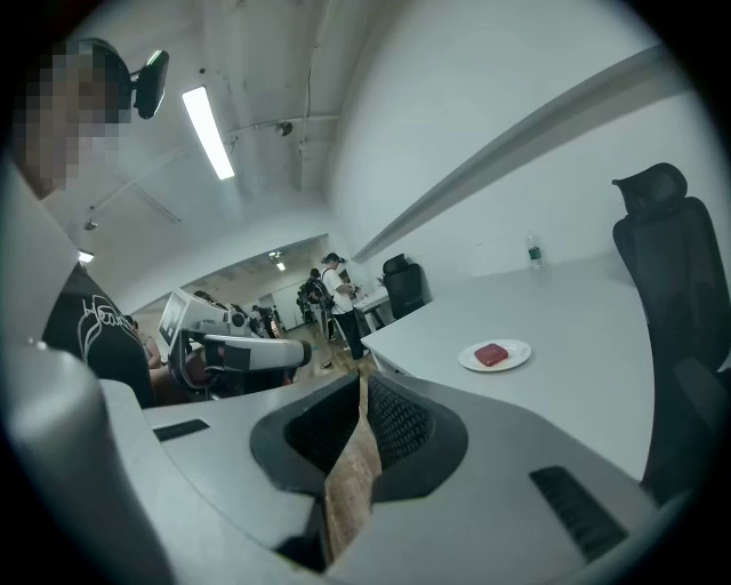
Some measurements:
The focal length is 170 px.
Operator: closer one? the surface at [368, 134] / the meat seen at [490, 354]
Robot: meat seen at [490, 354]
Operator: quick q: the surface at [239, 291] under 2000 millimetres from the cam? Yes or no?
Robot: no
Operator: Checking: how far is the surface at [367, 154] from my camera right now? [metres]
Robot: 1.518
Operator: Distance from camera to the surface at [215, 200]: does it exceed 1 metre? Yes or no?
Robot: yes
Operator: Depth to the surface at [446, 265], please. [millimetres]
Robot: 1422
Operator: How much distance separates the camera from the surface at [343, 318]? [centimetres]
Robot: 235.3
